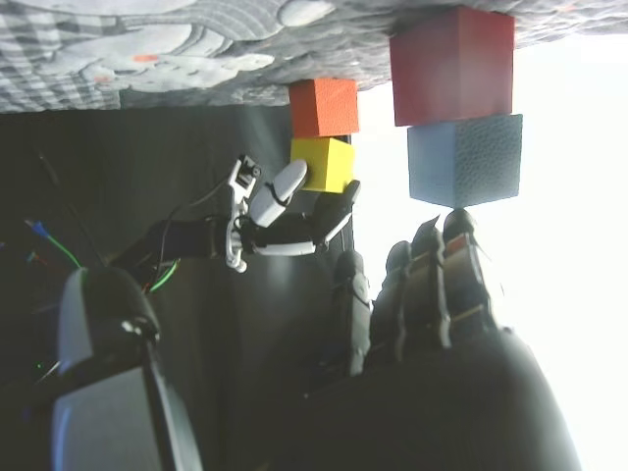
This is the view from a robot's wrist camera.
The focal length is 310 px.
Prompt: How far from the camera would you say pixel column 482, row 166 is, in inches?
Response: 8.2

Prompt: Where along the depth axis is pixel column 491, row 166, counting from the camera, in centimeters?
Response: 20.9

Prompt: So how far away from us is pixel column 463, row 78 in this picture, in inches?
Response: 7.2

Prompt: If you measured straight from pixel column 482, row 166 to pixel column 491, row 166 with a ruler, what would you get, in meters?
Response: 0.007

